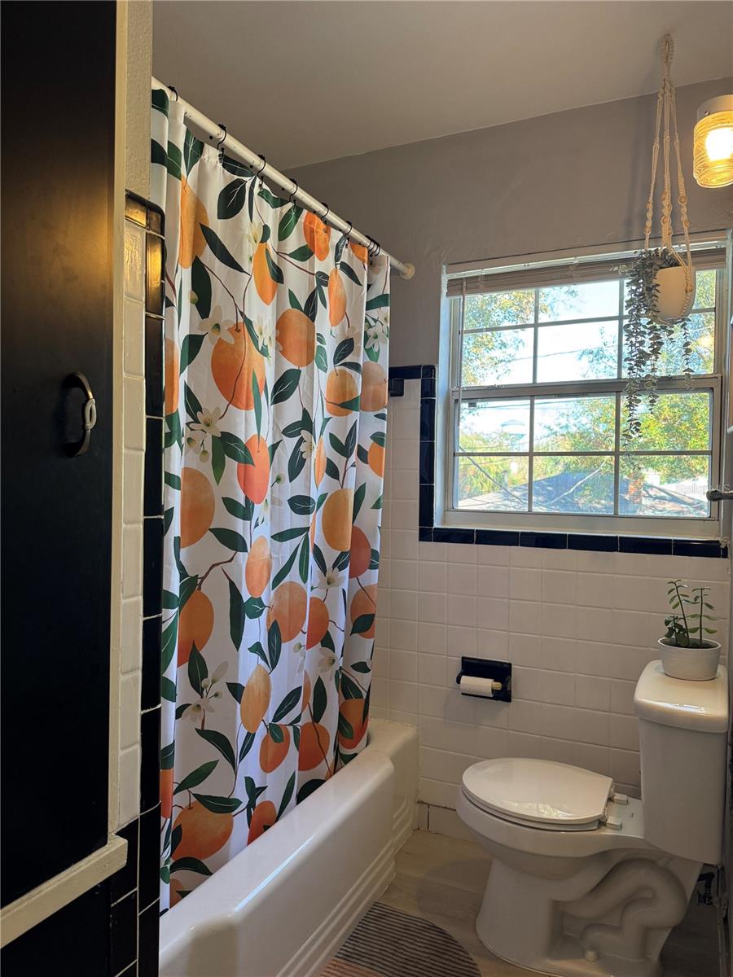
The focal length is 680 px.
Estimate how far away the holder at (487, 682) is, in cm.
227.3
